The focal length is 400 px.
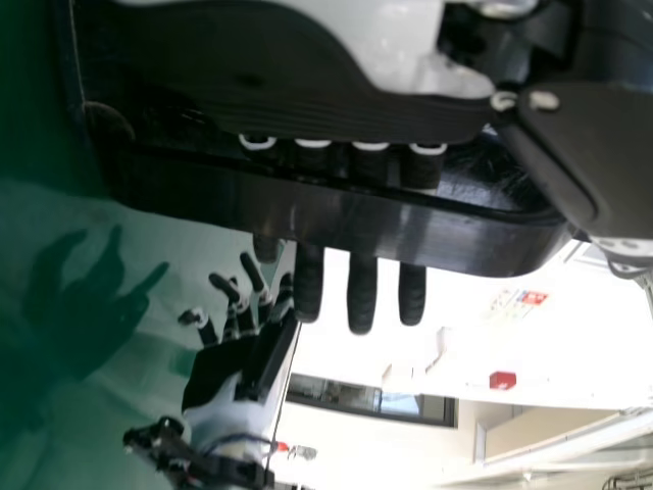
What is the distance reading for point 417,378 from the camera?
1.26 meters

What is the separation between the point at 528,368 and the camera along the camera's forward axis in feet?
3.92

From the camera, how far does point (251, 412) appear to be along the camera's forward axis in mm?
252

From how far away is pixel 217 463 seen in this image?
0.20 metres

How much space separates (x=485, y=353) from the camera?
1186 millimetres

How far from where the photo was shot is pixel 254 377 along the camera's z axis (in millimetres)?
269

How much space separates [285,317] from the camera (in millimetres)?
294
